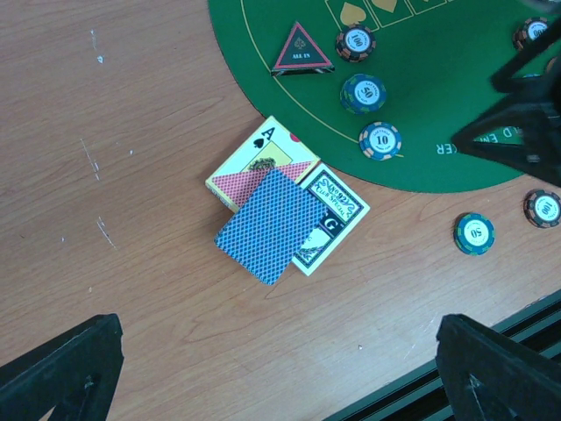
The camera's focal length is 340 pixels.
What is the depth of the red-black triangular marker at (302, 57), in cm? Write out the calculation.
True size: about 5.5 cm
Opposite edges: (283, 47), (330, 71)
Apparent size = sqrt((330 - 283)^2 + (71 - 47)^2) = 53 px
Depth = focal length * true size / apparent size = 340 * 5.5 / 53 = 35.3 cm
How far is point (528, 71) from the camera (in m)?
0.39
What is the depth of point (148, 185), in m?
0.34
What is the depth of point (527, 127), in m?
0.20
